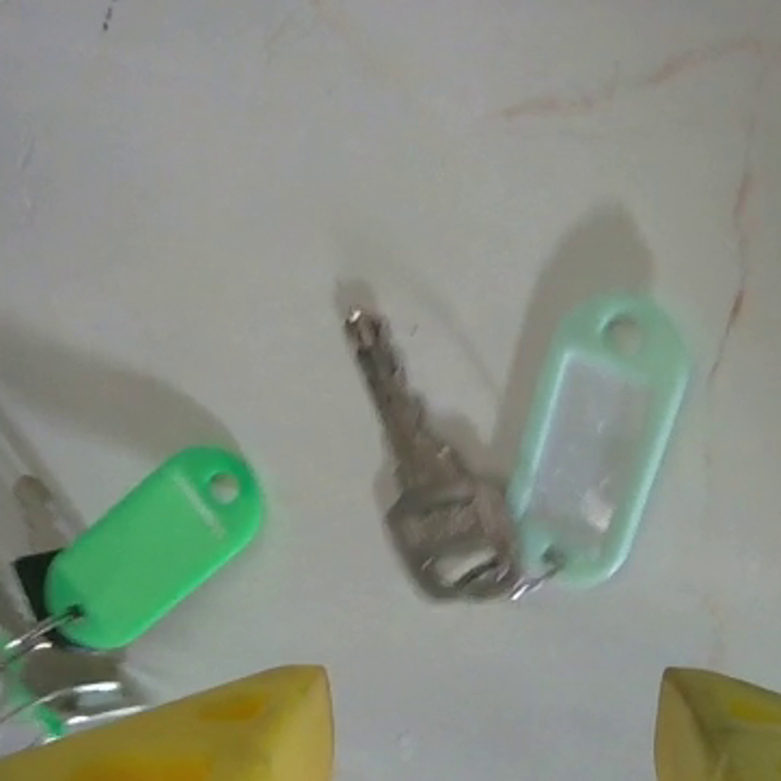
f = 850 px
Imagine a barrier running down the right edge of the frame. Which would be nearer to it sideways, the bright green tag located at column 193, row 512 or the silver key located at column 451, row 525? Return JSON.
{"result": "the silver key"}

If a robot told to pick up whichever of the bright green tag located at column 193, row 512 or the silver key located at column 451, row 525 is on the left grabbed the wrong one, which did it grab? Return JSON.
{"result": "the silver key"}

